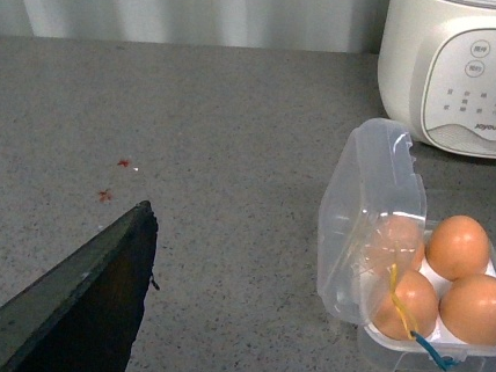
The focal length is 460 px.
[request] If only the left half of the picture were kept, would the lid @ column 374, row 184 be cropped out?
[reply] Yes
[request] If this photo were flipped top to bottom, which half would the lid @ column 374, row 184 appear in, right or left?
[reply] Right
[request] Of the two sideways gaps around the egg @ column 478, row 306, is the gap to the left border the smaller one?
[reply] No
